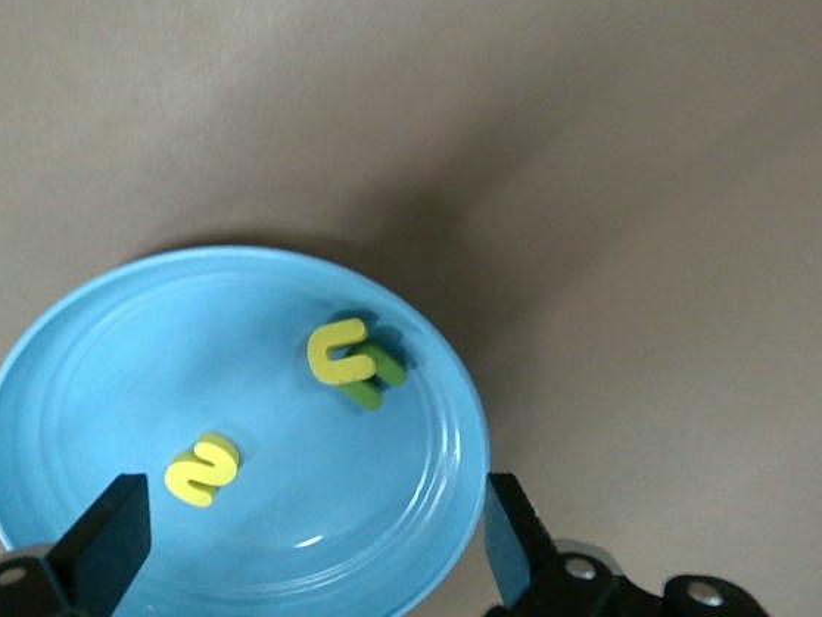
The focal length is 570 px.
How far does the TCP still need to travel forward to reach the level of the blue plate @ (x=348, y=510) (cm)? Leave out the unit.
8.4
The blue plate is the target. How far do I shift sideways and vertically to align (cm)? Leave out the unit. Positive means right and up.
(0.7, -5.2)
